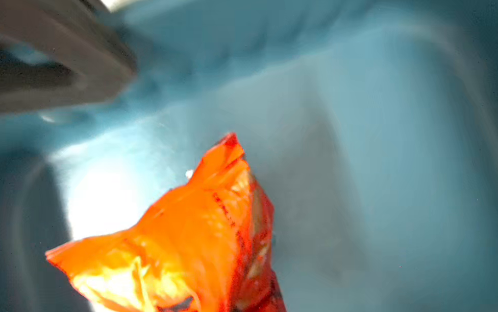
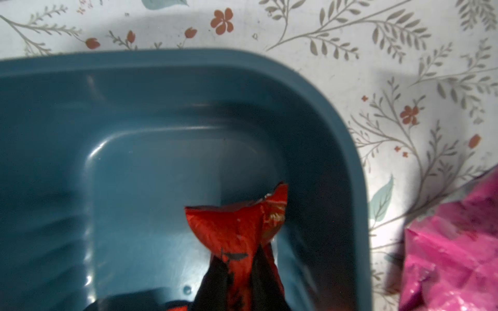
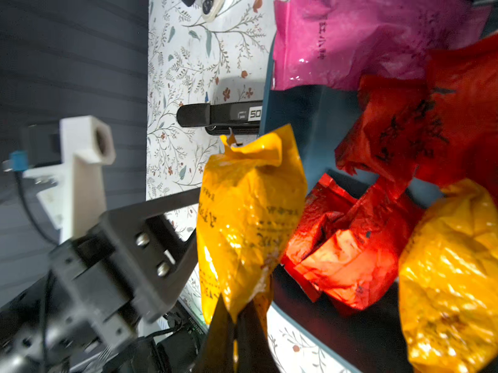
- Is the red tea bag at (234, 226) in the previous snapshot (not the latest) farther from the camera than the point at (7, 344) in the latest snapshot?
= No
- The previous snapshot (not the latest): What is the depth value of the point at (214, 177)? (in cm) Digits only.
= 11.9
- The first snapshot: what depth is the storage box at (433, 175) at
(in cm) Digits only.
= 15.5
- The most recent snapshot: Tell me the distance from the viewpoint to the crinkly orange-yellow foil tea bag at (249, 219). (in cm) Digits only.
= 7.2
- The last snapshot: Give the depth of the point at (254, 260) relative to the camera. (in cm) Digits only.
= 7.3
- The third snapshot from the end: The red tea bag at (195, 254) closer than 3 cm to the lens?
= No
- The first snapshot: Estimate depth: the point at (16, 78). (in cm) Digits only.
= 7.5
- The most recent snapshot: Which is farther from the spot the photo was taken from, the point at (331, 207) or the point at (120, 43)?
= point at (120, 43)
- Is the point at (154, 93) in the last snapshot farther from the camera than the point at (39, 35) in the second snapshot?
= Yes
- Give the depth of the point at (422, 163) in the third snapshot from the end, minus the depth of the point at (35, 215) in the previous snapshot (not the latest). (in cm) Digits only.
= 5.9
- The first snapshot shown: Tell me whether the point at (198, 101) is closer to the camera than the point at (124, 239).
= No
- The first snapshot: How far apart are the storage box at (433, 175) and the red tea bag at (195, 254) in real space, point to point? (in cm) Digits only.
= 11.8
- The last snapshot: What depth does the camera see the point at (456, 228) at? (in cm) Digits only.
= 11.3
